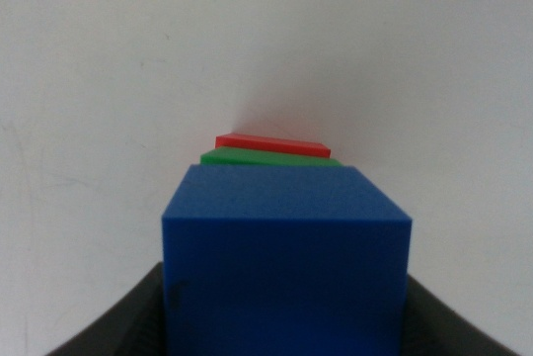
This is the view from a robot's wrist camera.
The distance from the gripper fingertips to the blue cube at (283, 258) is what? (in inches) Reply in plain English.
The distance separating the blue cube at (283, 258) from the fingertips is 1.5 in.
